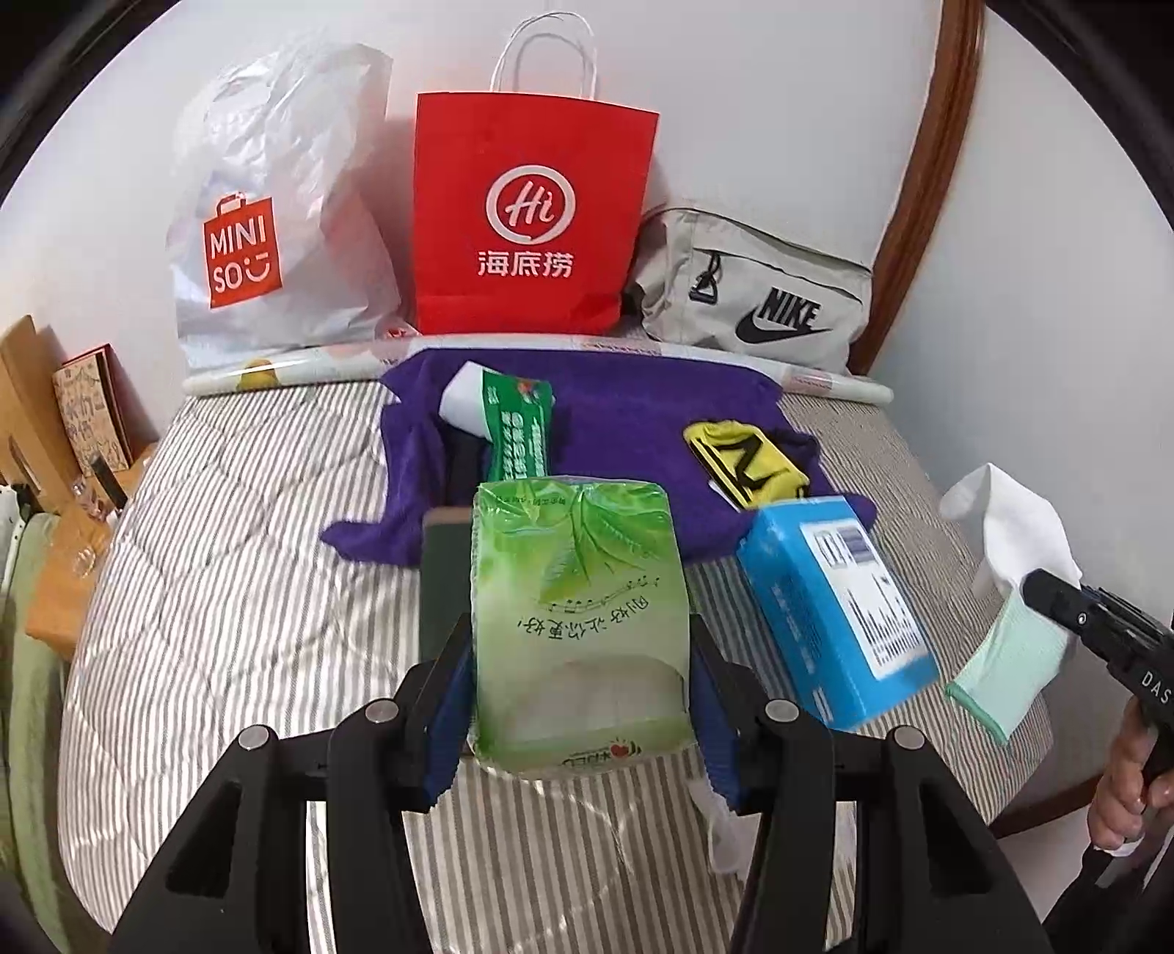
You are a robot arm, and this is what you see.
The physical width of the green tissue pack at column 580, row 601 comes out to 5.3 centimeters.
Between the white Miniso plastic bag at column 275, row 243 and the green tissue pack at column 580, row 601, the one lying at greater depth is the white Miniso plastic bag.
The direct distance between the green tissue pack at column 580, row 601 and the white Miniso plastic bag at column 275, row 243 works out to 39.4 centimeters.
